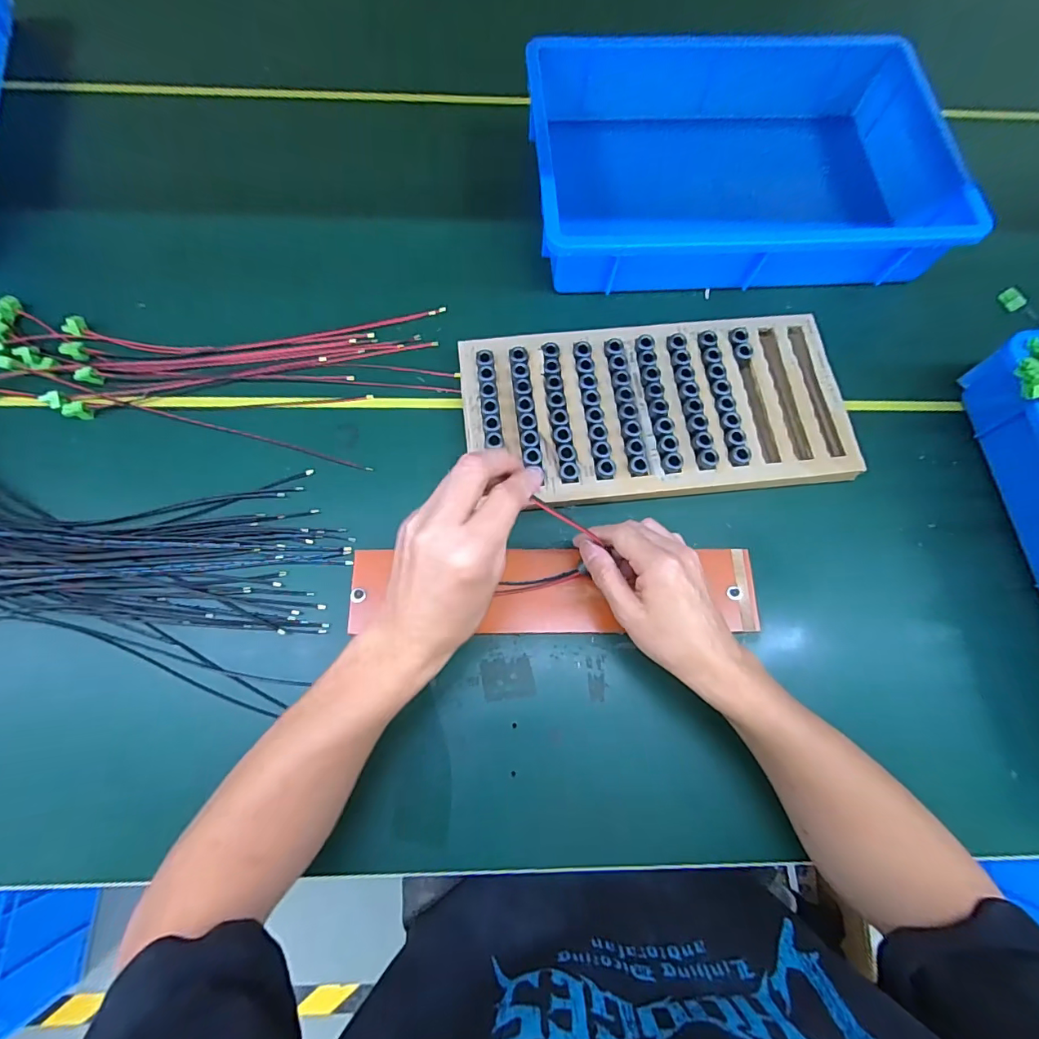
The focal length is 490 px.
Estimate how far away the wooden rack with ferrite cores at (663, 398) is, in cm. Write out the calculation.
Opposite edges: (465, 426), (842, 398)
Physical size ≈ 36.3 cm
Apparent size = √((842 − 465)² + (426 − 398)²) = 378 px
Depth = focal length × physical size ÷ apparent size = 490 × 36.3 ÷ 378 = 47.1 cm
